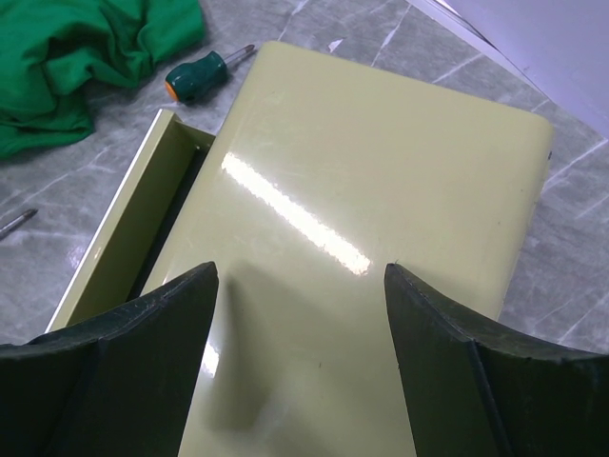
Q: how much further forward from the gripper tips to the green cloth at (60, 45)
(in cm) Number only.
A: 23.2
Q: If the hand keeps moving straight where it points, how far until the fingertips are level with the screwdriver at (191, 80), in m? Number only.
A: 0.249
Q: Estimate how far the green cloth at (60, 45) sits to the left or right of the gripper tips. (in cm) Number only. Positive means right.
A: -20.8
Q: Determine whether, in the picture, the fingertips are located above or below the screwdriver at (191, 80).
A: below
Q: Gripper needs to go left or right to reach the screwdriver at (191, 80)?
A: left
